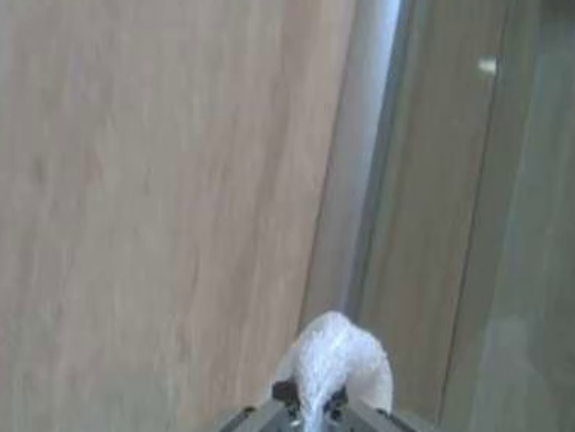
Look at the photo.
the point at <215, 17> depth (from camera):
28.0cm
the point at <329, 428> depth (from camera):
16.5cm
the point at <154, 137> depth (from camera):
25.5cm
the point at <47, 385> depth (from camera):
22.3cm
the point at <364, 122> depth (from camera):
39.1cm
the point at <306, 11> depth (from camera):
34.5cm
